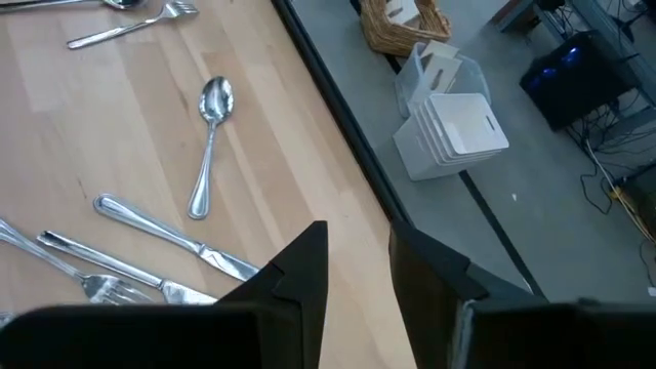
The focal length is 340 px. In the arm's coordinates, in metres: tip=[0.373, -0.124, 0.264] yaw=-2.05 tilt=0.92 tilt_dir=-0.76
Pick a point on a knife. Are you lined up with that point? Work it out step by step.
Knife: at (178, 293)
Spot straight below the gripper: (242, 324)
Gap right in the picture ≈ -0.064 m
Gap up in the picture ≈ 0.023 m
Picture right, in the arm's axes = (cos(yaw), sin(yaw)) = (cos(-2.05), sin(-2.05)) = (-0.461, -0.887)
Picture up, in the arm's axes = (-sin(yaw), cos(yaw)) = (0.887, -0.461)
Move = gap right · picture right + gap up · picture up = -0.064 · (-0.461, -0.887) + 0.023 · (0.887, -0.461) = (0.050, 0.046) m
Goal = tip + move = (0.373, -0.124) + (0.050, 0.046) = (0.423, -0.078) m
Distance to move = √(0.050² + 0.046²) = 0.068 m
Lined up (within 0.02 m)? 0.068 ≥ 0.02, so no
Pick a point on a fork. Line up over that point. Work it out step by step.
Fork: at (110, 291)
Spot straight below the gripper: (242, 324)
Gap right in the picture ≈ -0.121 m
Gap up in the picture ≈ 0.020 m
Picture right, in the arm's axes = (cos(yaw), sin(yaw)) = (cos(-2.05), sin(-2.05)) = (-0.461, -0.887)
Picture up, in the arm's axes = (-sin(yaw), cos(yaw)) = (0.887, -0.461)
Move = gap right · picture right + gap up · picture up = -0.121 · (-0.461, -0.887) + 0.020 · (0.887, -0.461) = (0.074, 0.098) m
Goal = tip + move = (0.373, -0.124) + (0.074, 0.098) = (0.447, -0.026) m
Distance to move = √(0.074² + 0.098²) = 0.123 m
Lined up before the move (within 0.02 m)? 0.123 ≥ 0.02, so no
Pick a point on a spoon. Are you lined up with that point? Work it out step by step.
Spoon: at (217, 98)
Spot straight below the gripper: (242, 324)
Gap right in the picture ≈ -0.066 m
Gap up in the picture ≈ 0.249 m
Picture right, in the arm's axes = (cos(yaw), sin(yaw)) = (cos(-2.05), sin(-2.05)) = (-0.461, -0.887)
Picture up, in the arm's axes = (-sin(yaw), cos(yaw)) = (0.887, -0.461)
Move = gap right · picture right + gap up · picture up = -0.066 · (-0.461, -0.887) + 0.249 · (0.887, -0.461) = (0.251, -0.056) m
Goal = tip + move = (0.373, -0.124) + (0.251, -0.056) = (0.624, -0.180) m
Distance to move = √(0.251² + (-0.056)²) = 0.257 m
Lined up (within 0.02 m)? 0.257 ≥ 0.02, so no
